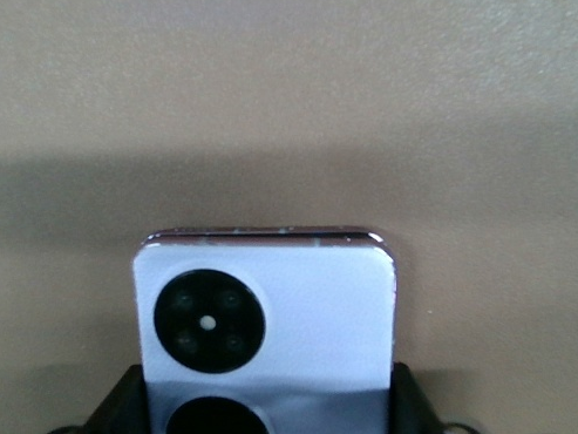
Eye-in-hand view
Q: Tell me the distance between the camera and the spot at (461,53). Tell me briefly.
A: 11.7 cm from the camera.
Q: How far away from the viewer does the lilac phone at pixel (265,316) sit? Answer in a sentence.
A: I'd say 12.2 cm.
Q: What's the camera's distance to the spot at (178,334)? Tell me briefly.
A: Roughly 12.3 cm from the viewpoint.
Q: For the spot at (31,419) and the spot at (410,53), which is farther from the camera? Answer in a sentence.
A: I think the spot at (31,419).
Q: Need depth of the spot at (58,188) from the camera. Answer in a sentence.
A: I'd say 13.7 cm.
